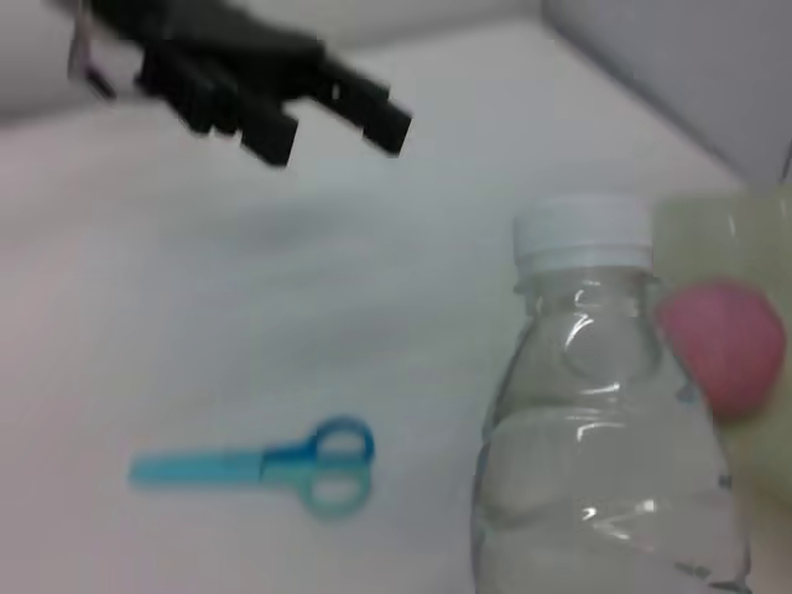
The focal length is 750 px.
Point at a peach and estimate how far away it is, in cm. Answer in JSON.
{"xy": [718, 340], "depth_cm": 34.9}
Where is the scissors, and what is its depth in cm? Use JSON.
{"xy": [266, 464], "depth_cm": 37.3}
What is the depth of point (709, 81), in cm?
56.4
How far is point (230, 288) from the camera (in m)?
0.491
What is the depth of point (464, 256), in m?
0.499
